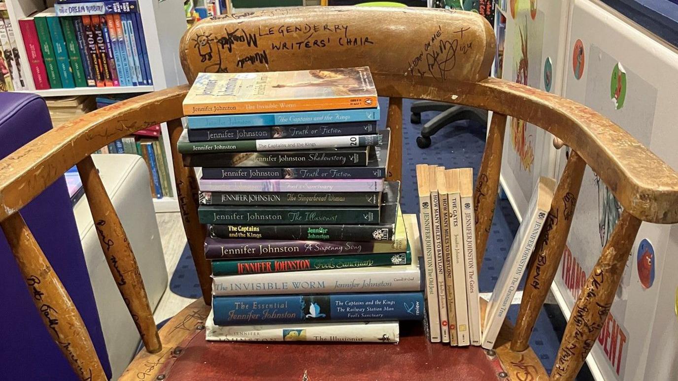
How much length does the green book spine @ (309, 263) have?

212mm

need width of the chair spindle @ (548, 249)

28mm

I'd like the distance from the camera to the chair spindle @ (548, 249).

955mm

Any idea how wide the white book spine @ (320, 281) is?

22mm

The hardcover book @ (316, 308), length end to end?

223mm

